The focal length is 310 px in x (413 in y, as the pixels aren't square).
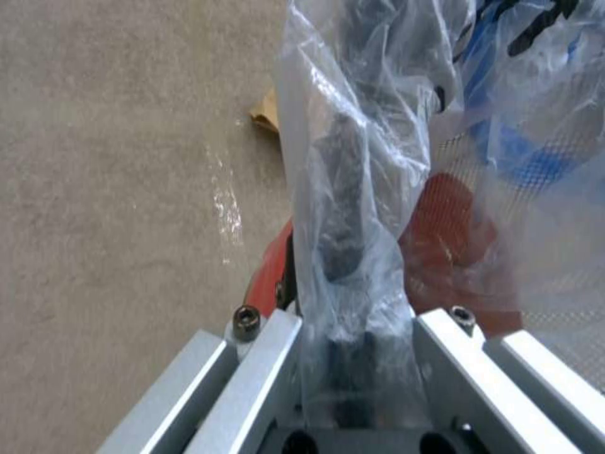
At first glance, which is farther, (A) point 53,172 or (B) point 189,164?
(B) point 189,164

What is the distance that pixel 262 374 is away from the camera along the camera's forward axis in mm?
73

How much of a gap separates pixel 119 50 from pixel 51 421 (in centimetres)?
47.5

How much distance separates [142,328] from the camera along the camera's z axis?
1.375 ft

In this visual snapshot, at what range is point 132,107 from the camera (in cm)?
54.0

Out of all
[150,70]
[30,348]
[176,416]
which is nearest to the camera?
[176,416]

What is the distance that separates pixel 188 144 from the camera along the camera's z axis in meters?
0.564

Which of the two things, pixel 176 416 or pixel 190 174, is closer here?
pixel 176 416

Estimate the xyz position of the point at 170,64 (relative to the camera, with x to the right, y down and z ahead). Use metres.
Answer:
(-0.264, -0.244, 0.616)

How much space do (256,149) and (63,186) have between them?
322 mm

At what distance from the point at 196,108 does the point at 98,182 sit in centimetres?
21.0

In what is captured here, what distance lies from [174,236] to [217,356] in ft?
1.461

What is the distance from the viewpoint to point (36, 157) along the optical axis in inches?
17.42

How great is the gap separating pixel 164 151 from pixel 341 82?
514mm

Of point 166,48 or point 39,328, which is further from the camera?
point 166,48

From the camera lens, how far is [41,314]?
38.0cm

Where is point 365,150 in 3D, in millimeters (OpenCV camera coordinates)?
(19, -17, 92)

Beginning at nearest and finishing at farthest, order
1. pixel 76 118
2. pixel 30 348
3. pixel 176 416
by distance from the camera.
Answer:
pixel 176 416 → pixel 30 348 → pixel 76 118

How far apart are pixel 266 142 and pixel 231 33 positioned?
0.817 ft

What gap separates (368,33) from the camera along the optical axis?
100mm

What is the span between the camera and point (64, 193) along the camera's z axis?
440 mm

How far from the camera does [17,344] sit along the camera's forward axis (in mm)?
361

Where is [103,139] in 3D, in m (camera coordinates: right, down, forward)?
(-0.322, -0.106, 0.495)
